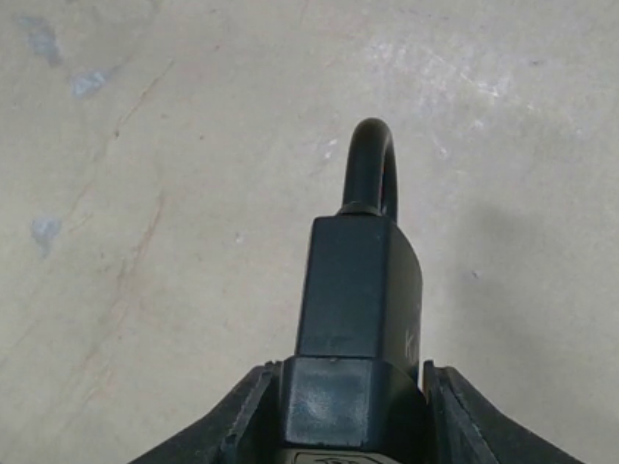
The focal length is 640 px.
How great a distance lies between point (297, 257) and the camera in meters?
0.24

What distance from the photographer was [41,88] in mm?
307

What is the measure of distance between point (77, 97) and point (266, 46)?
9.4 centimetres

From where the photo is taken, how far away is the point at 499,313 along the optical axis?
0.21 meters

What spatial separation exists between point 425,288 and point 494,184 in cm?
4.3

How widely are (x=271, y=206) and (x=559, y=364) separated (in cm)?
12.0

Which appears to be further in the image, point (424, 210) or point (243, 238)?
point (243, 238)

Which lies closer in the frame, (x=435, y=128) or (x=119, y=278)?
(x=435, y=128)

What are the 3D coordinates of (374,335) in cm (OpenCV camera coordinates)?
(1.2, 1.9, 11.6)

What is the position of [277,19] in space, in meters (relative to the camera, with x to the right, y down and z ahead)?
(-0.012, -0.086, 0.263)

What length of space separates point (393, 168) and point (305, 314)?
0.158 feet

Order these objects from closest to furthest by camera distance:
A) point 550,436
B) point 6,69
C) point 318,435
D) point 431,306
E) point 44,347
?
point 318,435 → point 550,436 → point 431,306 → point 44,347 → point 6,69

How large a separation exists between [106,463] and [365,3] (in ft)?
0.68

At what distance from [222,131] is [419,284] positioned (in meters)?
0.15

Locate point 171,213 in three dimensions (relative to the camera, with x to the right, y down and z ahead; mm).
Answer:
(-55, -7, 266)

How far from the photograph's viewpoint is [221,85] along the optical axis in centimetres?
26.8

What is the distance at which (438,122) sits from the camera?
22.8cm

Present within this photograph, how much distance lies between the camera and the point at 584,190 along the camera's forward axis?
0.671ft

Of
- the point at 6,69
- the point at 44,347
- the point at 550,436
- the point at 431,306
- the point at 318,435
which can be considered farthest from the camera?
the point at 6,69

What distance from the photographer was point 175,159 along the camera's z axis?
270 millimetres

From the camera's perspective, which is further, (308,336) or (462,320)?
(462,320)

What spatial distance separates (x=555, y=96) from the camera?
214 millimetres

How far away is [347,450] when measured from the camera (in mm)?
107
